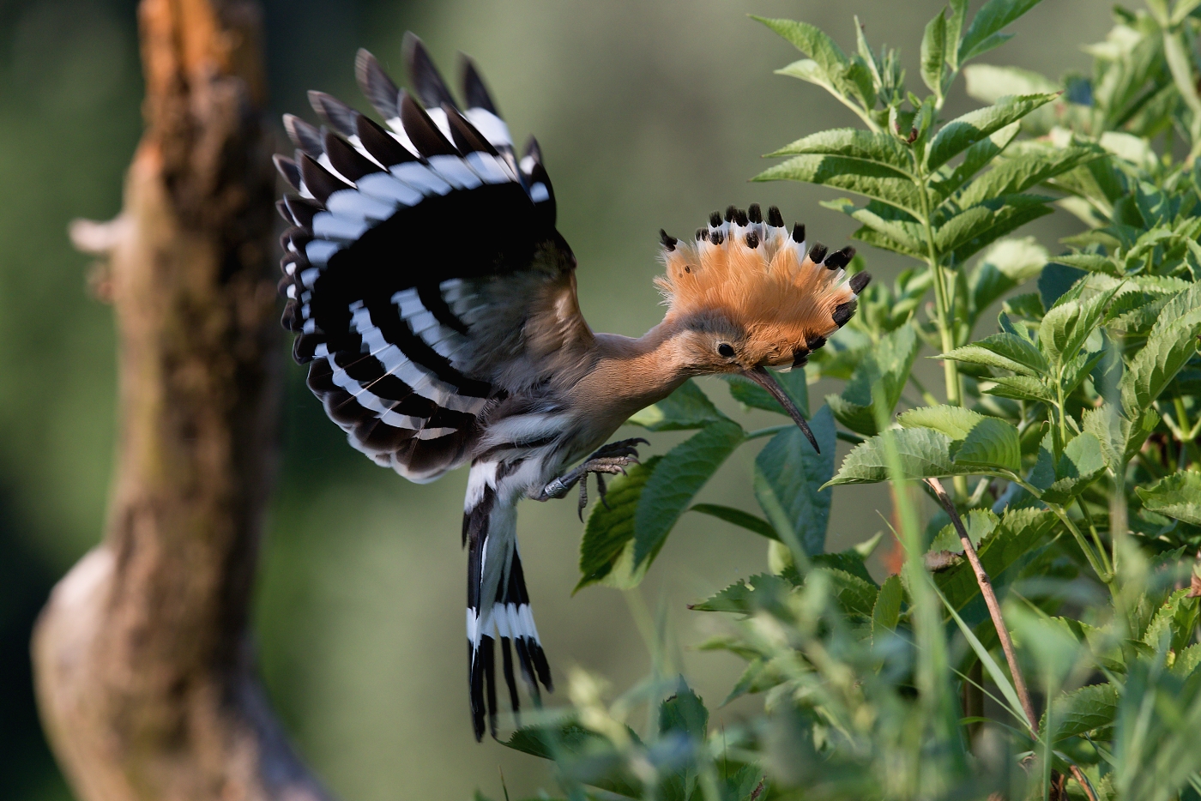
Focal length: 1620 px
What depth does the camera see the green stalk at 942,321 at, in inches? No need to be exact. 26 in
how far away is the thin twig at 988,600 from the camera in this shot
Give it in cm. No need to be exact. 58 cm
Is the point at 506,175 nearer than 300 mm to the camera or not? no
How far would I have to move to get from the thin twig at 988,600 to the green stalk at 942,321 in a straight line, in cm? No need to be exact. 13 cm
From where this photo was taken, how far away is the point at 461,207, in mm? 690 mm
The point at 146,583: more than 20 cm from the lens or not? yes
